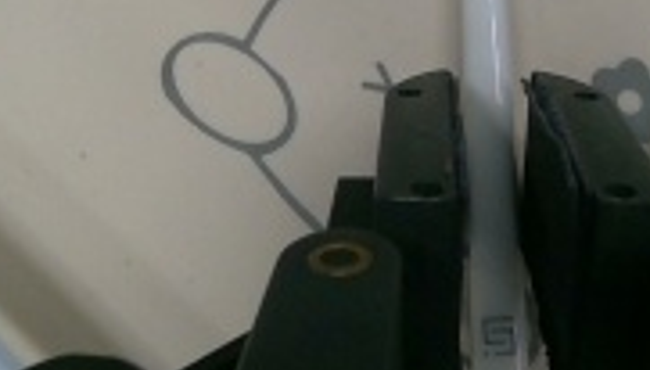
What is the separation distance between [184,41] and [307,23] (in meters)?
0.018

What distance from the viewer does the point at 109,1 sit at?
0.121 m

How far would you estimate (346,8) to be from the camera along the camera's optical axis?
0.117m

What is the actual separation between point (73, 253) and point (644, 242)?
0.080m

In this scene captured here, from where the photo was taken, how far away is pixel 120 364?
66mm

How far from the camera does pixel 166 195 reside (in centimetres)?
11.7

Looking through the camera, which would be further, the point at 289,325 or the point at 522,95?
the point at 522,95

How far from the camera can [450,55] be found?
0.113 meters

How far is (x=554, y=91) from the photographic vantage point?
90 mm

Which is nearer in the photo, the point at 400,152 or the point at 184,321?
the point at 400,152

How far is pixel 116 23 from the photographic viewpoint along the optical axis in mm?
121

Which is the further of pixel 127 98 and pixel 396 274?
pixel 127 98

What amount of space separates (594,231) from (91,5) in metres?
0.084

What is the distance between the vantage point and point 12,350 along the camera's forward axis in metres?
0.108

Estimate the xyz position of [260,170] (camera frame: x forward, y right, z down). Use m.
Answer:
(0.115, -0.009, -0.002)

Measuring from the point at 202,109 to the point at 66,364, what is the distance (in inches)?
2.23

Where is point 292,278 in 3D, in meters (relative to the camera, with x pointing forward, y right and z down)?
(0.070, -0.003, 0.008)

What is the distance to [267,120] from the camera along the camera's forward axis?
11.6 centimetres

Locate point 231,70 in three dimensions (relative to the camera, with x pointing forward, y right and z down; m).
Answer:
(0.118, -0.013, -0.017)

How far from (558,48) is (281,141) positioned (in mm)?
43
